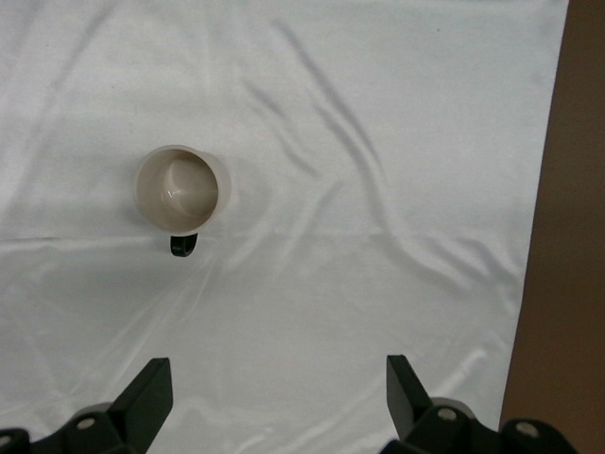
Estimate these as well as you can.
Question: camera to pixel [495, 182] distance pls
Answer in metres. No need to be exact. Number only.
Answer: 0.47

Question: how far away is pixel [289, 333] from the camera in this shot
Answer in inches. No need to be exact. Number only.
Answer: 20

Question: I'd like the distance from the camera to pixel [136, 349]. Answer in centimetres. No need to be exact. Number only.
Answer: 50

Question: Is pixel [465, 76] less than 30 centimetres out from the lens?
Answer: No

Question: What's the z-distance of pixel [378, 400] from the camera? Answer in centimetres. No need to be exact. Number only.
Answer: 52

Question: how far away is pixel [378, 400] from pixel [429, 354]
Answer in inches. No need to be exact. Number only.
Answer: 4

